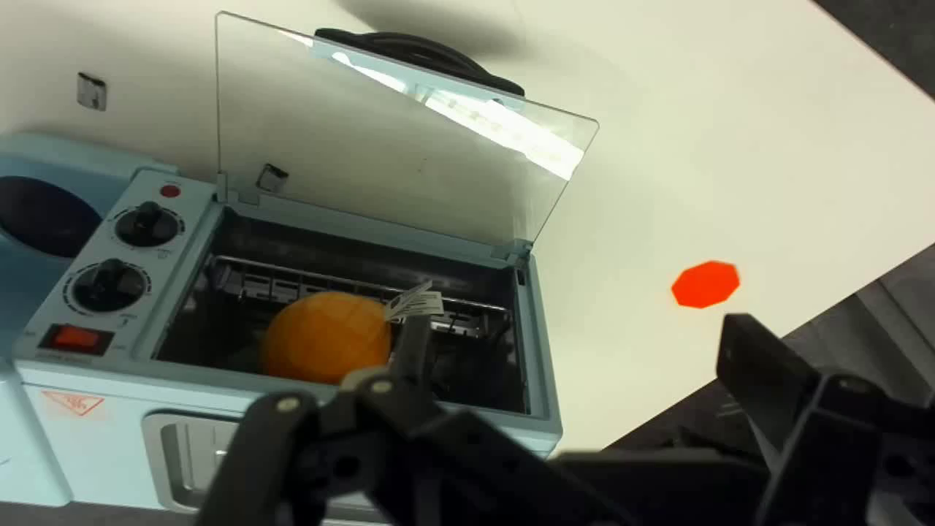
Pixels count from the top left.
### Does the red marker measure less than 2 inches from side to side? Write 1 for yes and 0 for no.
0

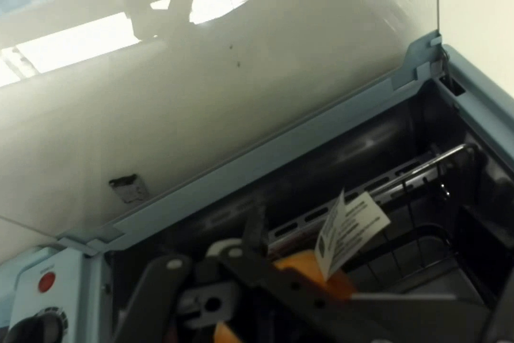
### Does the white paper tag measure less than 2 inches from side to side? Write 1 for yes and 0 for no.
1

